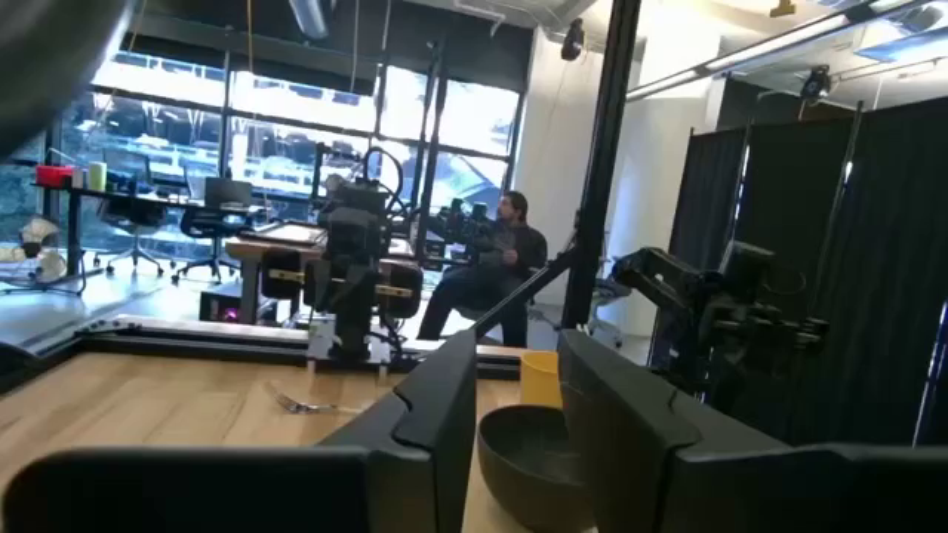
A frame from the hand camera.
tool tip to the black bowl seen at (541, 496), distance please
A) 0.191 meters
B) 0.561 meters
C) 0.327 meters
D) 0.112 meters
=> C) 0.327 meters
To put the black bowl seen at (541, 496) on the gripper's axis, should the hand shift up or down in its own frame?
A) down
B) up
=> A) down
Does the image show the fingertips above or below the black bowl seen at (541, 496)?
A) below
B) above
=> B) above
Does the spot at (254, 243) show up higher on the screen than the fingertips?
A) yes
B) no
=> A) yes
